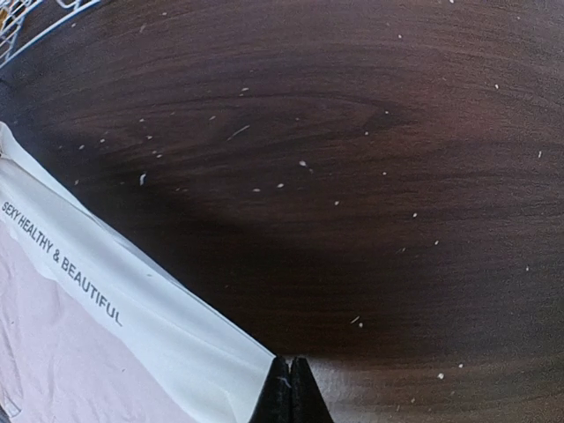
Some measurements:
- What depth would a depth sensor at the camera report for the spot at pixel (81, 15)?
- 202 millimetres
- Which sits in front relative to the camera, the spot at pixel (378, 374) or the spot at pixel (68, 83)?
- The spot at pixel (378, 374)
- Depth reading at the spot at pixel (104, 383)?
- 145 millimetres
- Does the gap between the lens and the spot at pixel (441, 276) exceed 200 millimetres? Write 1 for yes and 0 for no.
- 0
